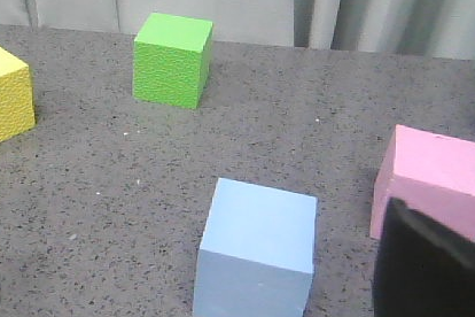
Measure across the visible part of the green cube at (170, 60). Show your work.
Actual span ≈ 8.2 cm
Opposite edges: (164, 103), (177, 16)
Apparent span = √((177 − 164)² + (103 − 16)²) = 88 px
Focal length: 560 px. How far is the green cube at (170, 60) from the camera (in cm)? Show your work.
Depth = focal length × actual span / apparent span = 560 × 8.2 / 88 = 52.2 cm
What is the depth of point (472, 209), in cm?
35.7
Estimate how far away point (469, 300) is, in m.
0.077
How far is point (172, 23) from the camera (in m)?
0.518
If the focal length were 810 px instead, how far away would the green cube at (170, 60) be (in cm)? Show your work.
Depth = focal length × actual span / apparent span = 810 × 8.2 / 88 = 75.5 cm
